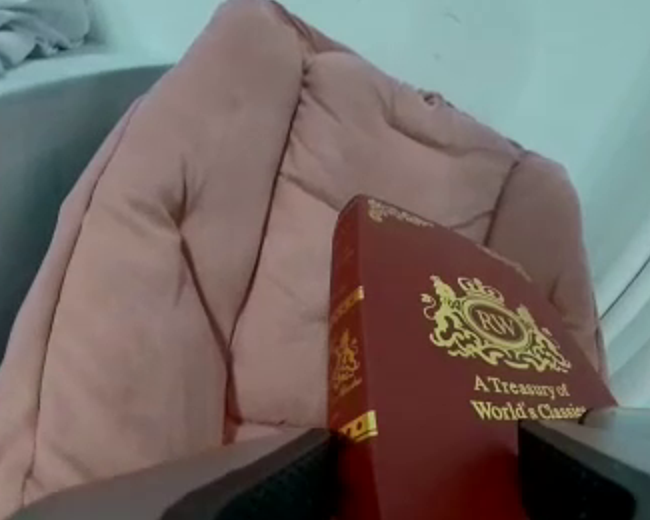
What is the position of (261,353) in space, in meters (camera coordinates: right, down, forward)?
(-0.075, 0.104, 0.347)

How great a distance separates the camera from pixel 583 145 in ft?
1.755

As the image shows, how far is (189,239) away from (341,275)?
204 mm

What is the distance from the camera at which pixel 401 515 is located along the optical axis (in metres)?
0.060

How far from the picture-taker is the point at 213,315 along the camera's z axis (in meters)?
0.309

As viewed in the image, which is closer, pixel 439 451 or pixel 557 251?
pixel 439 451

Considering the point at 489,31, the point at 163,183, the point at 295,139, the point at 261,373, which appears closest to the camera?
the point at 163,183

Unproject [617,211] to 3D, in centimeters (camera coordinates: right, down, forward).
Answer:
(62.0, -11.9, 45.2)

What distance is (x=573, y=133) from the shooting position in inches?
20.53

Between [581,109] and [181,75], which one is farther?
[581,109]

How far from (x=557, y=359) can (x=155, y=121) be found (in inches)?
12.73

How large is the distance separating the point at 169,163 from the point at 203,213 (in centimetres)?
5.3

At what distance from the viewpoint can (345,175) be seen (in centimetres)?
37.8

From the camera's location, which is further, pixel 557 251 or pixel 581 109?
pixel 581 109

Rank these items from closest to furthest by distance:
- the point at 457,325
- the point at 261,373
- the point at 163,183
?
the point at 457,325 → the point at 163,183 → the point at 261,373

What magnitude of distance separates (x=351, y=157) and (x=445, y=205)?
0.152 metres

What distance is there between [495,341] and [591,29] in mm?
773

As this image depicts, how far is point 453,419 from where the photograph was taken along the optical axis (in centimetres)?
8.3

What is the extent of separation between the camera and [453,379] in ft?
0.299

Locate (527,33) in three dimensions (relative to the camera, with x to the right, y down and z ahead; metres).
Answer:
(0.350, -0.453, 0.415)

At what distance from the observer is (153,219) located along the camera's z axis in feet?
0.765

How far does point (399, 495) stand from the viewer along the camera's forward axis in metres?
0.063

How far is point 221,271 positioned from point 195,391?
0.391 ft
